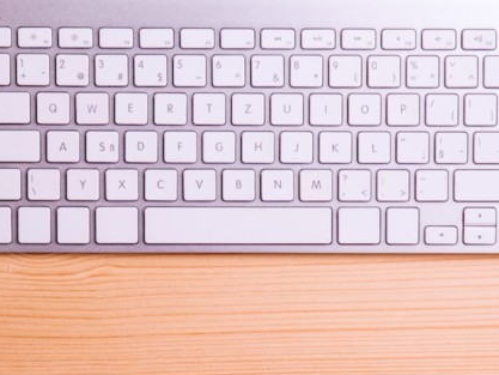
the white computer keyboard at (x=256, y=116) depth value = 53.4 centimetres
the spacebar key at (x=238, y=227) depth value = 53.7 centimetres
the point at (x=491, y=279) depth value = 54.8 centimetres
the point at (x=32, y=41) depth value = 53.1 centimetres
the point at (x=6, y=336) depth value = 54.6 centimetres
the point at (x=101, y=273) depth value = 54.6 centimetres
